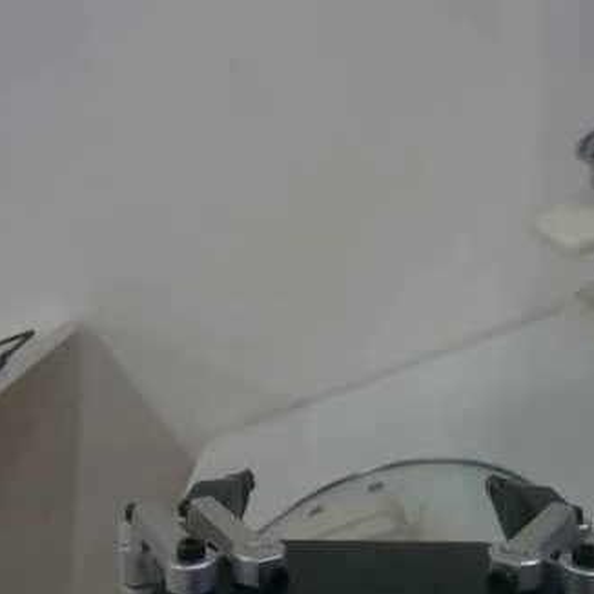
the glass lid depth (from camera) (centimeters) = 46.8
